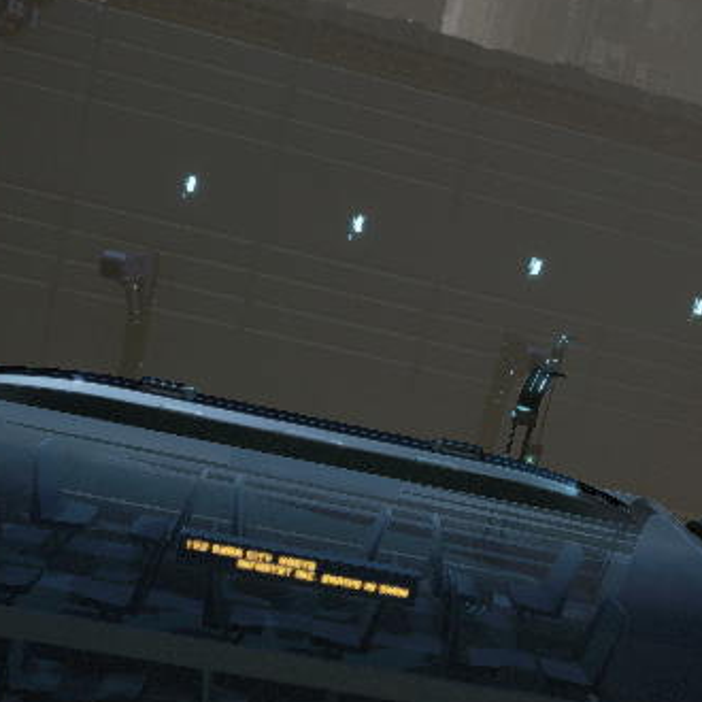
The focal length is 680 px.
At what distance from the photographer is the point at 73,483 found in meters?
16.2

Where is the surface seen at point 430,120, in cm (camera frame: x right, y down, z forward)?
(266, -753, 2171)

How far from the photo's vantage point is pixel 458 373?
23.3 m

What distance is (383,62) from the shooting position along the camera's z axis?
21.8 metres

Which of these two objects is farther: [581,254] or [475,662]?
[581,254]

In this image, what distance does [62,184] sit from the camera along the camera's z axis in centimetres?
2237

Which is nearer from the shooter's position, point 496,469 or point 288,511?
point 496,469

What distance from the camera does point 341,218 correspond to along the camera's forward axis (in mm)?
22411

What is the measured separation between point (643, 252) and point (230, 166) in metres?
14.0

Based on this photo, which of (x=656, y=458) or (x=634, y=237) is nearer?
(x=634, y=237)

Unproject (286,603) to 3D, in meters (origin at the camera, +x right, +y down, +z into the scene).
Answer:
(-0.63, 2.57, 7.18)

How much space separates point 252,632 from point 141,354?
1801 cm

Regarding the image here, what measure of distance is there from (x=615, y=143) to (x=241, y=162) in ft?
40.4

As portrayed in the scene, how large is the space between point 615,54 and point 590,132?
11.6 meters

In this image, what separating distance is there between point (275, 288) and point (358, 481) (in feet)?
51.1

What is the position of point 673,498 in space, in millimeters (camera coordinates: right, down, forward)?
(11774, 5352, 23944)

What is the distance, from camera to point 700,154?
22.1m

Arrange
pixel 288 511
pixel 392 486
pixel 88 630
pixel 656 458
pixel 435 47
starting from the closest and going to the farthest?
1. pixel 88 630
2. pixel 392 486
3. pixel 288 511
4. pixel 435 47
5. pixel 656 458

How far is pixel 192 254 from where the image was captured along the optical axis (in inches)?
888

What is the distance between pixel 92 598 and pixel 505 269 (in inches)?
744

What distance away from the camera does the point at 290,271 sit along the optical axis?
22.5 meters

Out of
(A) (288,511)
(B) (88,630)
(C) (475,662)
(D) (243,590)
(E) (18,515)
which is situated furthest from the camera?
(A) (288,511)

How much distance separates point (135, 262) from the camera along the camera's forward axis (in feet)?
65.6
